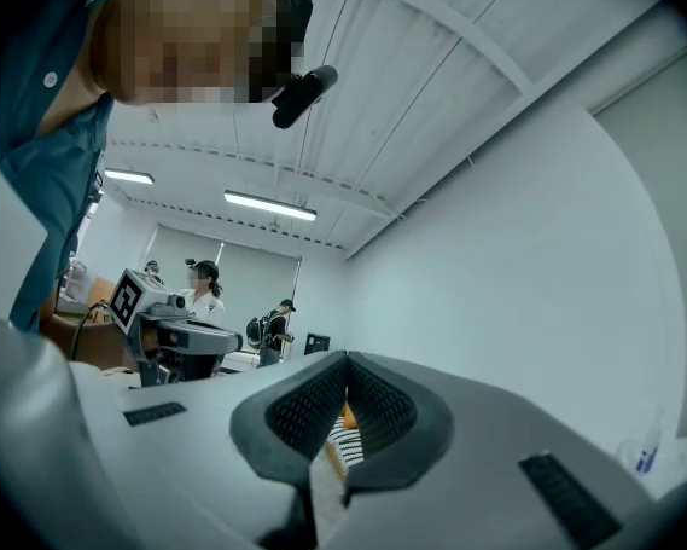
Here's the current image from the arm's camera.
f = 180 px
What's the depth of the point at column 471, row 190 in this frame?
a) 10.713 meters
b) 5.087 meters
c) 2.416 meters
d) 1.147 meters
d
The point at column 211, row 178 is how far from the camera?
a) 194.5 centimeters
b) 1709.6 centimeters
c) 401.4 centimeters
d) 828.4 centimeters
a
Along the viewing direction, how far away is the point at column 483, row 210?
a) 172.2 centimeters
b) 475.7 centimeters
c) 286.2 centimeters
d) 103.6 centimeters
d
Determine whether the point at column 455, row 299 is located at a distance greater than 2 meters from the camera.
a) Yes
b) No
b
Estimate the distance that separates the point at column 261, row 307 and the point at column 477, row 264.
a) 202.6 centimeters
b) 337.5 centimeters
b
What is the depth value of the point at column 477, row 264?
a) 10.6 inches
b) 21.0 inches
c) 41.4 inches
c
